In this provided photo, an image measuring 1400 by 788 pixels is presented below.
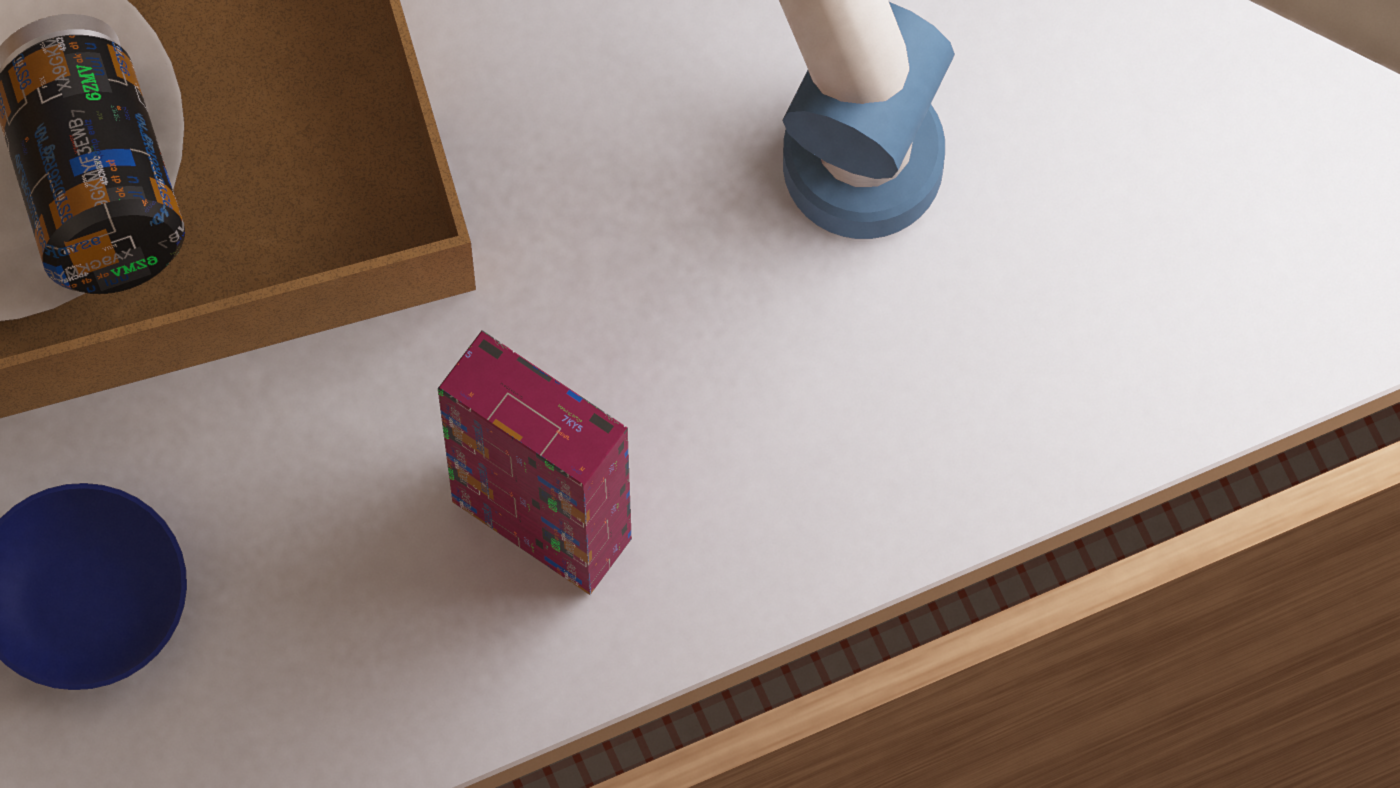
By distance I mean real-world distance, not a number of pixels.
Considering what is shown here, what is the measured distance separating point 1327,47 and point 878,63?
0.324 metres

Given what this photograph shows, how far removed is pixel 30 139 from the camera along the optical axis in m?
3.105

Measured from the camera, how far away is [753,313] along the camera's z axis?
124.71 inches

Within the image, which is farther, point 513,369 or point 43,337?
point 43,337

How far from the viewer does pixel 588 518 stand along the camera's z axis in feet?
9.818

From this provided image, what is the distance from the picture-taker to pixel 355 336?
3163 mm

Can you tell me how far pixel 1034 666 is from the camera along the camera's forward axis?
9.830 feet

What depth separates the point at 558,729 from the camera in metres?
3.092

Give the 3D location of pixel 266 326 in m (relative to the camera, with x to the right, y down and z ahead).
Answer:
(-0.234, -0.036, 3.132)

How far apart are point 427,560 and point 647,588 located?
11.9 centimetres

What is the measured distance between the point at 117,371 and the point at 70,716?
189 millimetres

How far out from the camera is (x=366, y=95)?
320.6 centimetres

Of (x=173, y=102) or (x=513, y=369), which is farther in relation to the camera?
(x=173, y=102)

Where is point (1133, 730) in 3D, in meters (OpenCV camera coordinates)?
(0.241, 0.187, 3.226)

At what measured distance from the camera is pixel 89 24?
10.324 ft

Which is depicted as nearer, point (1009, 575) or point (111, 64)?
point (111, 64)

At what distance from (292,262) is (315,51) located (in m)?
0.125
